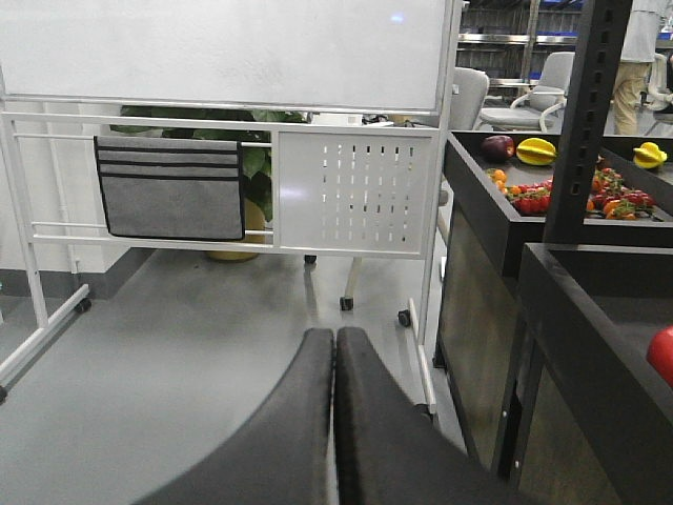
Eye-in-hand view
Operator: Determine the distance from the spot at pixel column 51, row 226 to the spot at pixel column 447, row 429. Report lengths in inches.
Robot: 58.2in
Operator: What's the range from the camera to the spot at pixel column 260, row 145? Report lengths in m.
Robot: 1.452m
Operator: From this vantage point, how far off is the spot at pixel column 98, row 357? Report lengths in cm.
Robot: 170.4cm
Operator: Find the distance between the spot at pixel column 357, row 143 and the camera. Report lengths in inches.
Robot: 55.7in
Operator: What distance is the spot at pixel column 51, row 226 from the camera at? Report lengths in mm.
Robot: 1845mm
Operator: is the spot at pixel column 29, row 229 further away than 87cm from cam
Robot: yes
